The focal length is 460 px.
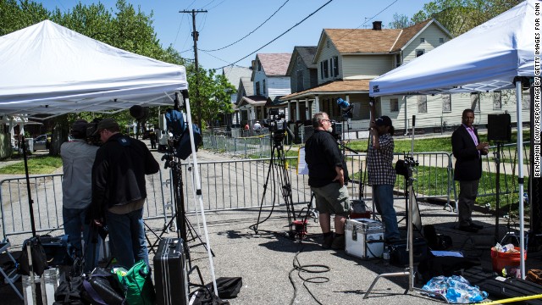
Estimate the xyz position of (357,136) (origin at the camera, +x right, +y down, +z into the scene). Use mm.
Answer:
(5992, -1081, 31984)

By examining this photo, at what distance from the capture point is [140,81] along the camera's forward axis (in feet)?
16.4

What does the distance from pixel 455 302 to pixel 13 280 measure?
197 inches

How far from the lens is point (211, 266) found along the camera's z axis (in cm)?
485

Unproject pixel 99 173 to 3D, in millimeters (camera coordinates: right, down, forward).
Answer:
(-1820, 220, 4918)

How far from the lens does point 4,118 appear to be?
21.6 feet

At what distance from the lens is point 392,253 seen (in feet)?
19.8

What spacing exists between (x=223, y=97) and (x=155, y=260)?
36.1m

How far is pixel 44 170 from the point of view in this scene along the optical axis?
22.7 meters

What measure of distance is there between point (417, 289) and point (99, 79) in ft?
13.3

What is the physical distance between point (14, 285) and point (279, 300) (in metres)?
3.24

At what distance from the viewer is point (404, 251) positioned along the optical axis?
19.5 feet

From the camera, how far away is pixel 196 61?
126 feet

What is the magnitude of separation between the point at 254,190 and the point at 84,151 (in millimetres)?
7537

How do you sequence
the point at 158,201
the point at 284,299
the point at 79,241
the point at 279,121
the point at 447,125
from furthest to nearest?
the point at 447,125 > the point at 158,201 > the point at 279,121 > the point at 79,241 > the point at 284,299

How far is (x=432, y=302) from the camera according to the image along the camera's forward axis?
4688 millimetres

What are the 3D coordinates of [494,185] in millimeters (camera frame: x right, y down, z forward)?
(5068, 760, 10523)

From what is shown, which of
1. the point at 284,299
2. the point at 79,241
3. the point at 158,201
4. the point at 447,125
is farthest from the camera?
the point at 447,125

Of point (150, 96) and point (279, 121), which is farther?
point (279, 121)

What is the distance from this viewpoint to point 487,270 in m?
5.30

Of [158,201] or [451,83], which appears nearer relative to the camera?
[451,83]

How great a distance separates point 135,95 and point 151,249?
8.69 ft
